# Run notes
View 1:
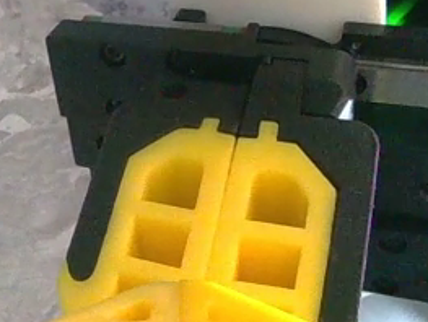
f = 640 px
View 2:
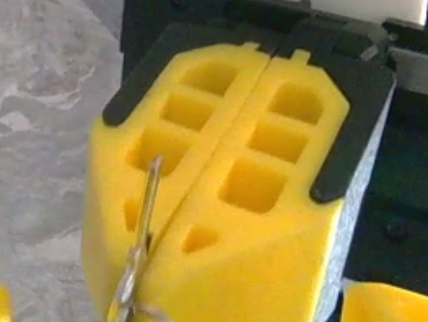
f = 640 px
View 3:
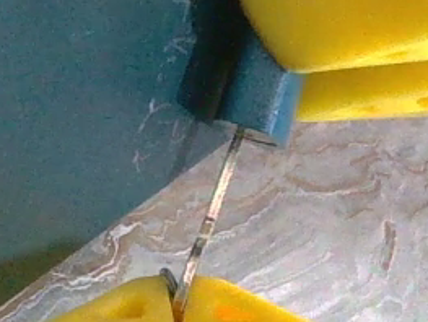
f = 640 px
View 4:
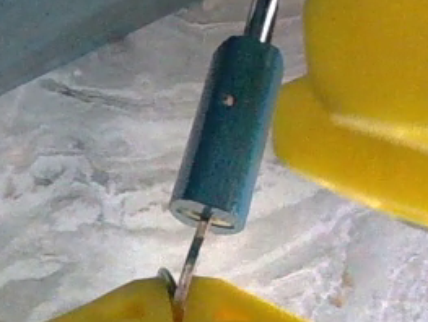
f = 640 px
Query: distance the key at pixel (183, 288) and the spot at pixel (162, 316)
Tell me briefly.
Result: Best guess: 8 millimetres.
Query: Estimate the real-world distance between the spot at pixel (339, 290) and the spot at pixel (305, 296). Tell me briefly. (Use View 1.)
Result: 6 millimetres or so.
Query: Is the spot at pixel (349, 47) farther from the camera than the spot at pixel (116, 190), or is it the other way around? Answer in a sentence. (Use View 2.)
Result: My answer is the spot at pixel (349, 47).
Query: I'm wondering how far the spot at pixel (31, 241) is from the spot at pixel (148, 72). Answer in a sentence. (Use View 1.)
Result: The distance is about 375 millimetres.
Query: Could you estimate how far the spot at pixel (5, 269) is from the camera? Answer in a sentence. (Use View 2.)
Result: The camera is 454 millimetres from the spot at pixel (5, 269).
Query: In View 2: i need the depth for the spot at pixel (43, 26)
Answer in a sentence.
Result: It's roughly 621 millimetres from the lens.
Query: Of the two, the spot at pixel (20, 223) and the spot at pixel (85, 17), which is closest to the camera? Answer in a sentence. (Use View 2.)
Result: The spot at pixel (20, 223) is nearer the lens.
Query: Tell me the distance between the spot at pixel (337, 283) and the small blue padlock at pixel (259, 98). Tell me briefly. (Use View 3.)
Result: ~159 millimetres
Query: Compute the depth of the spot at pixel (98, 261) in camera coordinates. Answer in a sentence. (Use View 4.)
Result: The spot at pixel (98, 261) sits about 118 millimetres away.
